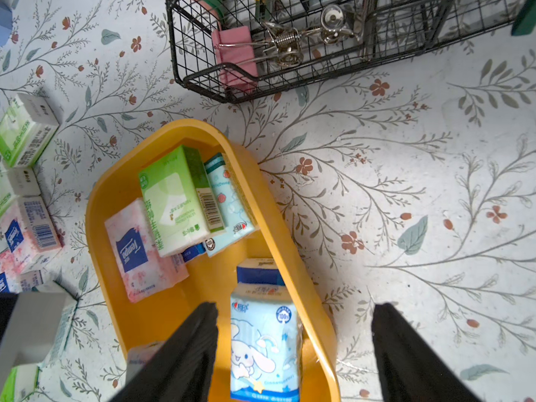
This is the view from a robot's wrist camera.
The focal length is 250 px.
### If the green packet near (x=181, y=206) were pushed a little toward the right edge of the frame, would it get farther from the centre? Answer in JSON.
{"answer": "no"}

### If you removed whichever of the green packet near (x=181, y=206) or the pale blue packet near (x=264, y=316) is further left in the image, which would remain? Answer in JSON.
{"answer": "the pale blue packet"}

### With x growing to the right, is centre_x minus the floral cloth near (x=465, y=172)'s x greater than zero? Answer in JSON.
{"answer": "no"}

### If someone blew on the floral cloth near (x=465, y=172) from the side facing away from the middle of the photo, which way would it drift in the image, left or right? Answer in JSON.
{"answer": "left"}

